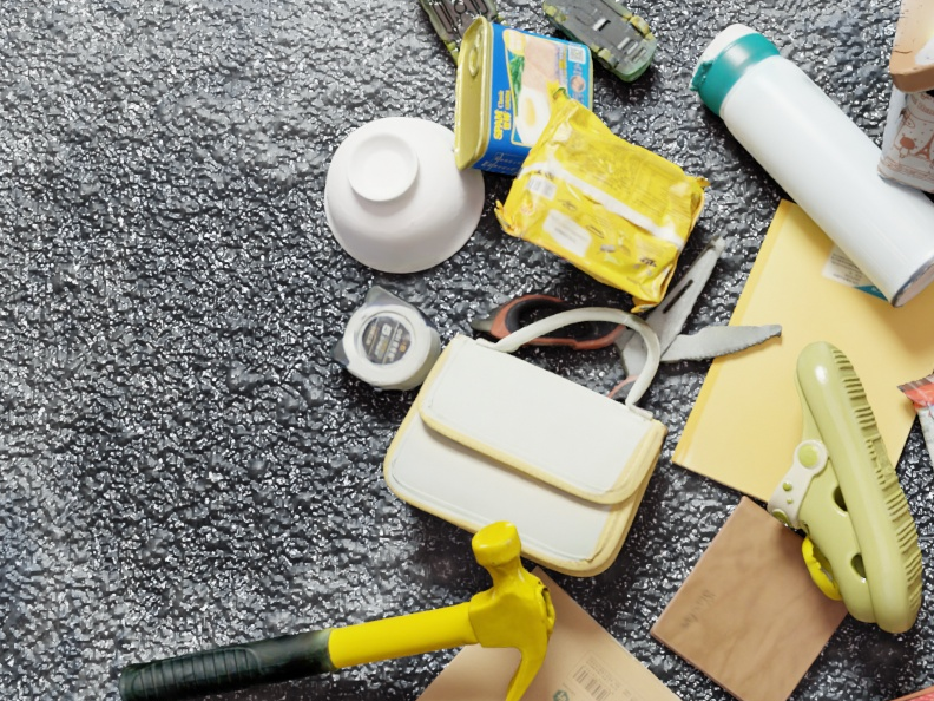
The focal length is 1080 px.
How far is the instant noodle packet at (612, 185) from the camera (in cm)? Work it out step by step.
Opposite edges: (526, 156), (682, 250)
True size ≈ 12.1 cm
Size in the image = √((682 - 526)² + (250 - 156)²) = 182 px
Distance = focal length · true size / size in the image = 1080 · 12.1 / 182 = 71.8 cm
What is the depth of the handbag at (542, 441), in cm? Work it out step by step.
Opposite edges: (407, 410), (637, 509)
True size ≈ 16.7 cm
Size in the image = √((637 - 407)² + (509 - 410)²) = 250 px
Distance = focal length · true size / size in the image = 1080 · 16.7 / 250 = 72.1 cm
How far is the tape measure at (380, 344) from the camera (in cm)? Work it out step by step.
Opposite edges: (349, 319), (431, 368)
True size ≈ 6.7 cm
Size in the image = √((431 - 349)² + (368 - 319)²) = 96 px
Distance = focal length · true size / size in the image = 1080 · 6.7 / 96 = 75.4 cm
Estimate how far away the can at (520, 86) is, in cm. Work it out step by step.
Opposite edges: (510, 28), (510, 175)
True size ≈ 10.3 cm
Size in the image = 175 - 28 = 147 px
Distance = focal length · true size / size in the image = 1080 · 10.3 / 147 = 75.7 cm
